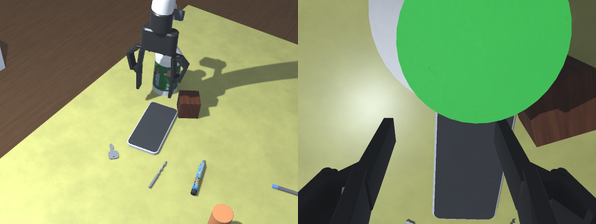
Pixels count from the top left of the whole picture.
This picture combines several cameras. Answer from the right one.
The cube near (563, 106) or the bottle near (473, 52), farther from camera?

the cube

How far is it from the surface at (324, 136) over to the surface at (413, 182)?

0.103 metres

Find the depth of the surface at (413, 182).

0.255 metres

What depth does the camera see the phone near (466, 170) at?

0.237 metres

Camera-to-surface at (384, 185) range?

0.256 metres

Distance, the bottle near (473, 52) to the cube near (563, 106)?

0.145 metres

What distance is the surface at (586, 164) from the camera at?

0.247 metres

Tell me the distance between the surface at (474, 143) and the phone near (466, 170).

0.033 metres

